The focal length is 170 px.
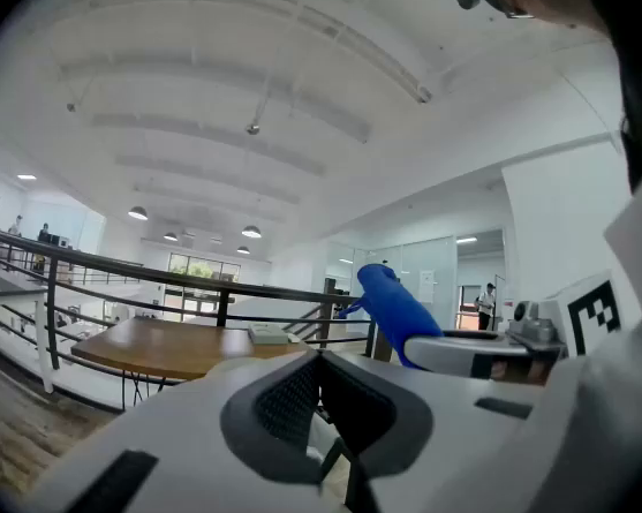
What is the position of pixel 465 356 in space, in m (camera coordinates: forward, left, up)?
(0.093, -0.104, -0.069)

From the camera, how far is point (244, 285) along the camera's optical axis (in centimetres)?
109.0

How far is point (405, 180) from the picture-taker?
1809 mm

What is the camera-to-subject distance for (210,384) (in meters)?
0.057

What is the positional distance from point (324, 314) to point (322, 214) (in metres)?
1.946

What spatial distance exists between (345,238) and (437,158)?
3.084 meters

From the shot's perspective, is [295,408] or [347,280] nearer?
[295,408]

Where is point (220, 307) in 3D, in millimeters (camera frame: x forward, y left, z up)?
(1000, 649, -324)

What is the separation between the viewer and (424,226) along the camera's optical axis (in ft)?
11.323

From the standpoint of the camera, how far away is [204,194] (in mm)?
4233

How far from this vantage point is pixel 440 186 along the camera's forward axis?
56.66 inches

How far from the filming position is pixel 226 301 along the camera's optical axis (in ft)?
3.363

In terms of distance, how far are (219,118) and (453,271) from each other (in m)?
4.998

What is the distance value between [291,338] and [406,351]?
89.1 centimetres

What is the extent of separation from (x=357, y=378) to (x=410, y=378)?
25 mm

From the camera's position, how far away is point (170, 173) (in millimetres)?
3258

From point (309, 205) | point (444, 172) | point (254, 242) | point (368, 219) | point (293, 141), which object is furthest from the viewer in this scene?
point (254, 242)

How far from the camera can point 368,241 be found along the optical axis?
472.7cm

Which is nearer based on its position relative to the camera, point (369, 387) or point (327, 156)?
point (369, 387)

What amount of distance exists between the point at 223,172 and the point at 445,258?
5.167 metres

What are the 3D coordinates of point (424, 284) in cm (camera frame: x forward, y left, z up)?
(328.6, -214.5, -54.9)

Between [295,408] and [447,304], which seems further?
[447,304]

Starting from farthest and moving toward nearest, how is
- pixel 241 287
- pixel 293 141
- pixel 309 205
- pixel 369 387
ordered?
pixel 309 205 → pixel 293 141 → pixel 241 287 → pixel 369 387
